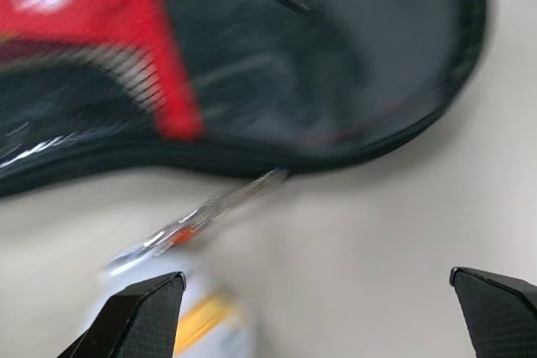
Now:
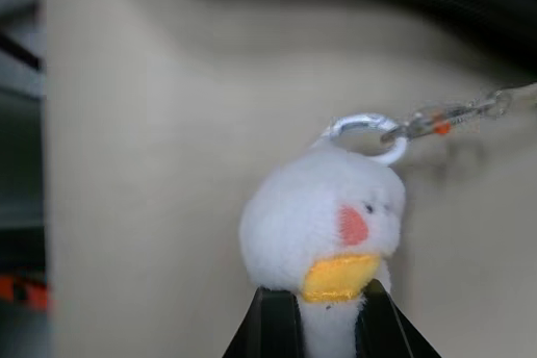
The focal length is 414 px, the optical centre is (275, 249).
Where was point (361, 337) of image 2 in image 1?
on the gripper
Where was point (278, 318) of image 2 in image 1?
on the gripper
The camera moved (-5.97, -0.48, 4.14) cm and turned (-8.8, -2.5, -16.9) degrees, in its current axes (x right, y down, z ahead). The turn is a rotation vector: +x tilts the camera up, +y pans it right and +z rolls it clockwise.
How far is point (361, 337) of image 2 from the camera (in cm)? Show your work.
Same point in image 1: it moves with the camera, so can't triangulate
Depth ≈ 7.1 cm
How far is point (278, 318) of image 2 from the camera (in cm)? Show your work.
Same point in image 1: it moves with the camera, so can't triangulate
Depth ≈ 7.1 cm
